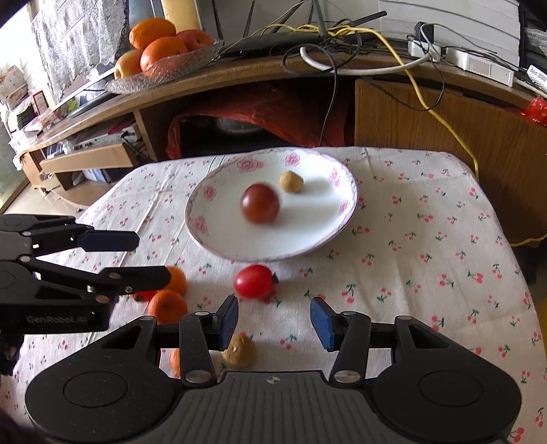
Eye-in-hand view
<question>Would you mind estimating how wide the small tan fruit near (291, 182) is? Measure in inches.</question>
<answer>Looks like 1.1 in.</answer>
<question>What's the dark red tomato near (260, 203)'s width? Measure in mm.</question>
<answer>Around 38 mm across.</answer>
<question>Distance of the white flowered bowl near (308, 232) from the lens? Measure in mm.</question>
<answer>238 mm or so.</answer>
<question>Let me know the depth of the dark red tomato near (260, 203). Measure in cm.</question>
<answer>It's roughly 23.5 cm from the lens.</answer>
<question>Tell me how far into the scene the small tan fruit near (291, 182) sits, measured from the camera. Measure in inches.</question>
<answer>10.8 in from the camera.</answer>
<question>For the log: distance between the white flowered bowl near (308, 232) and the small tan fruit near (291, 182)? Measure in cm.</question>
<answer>About 6.9 cm.</answer>
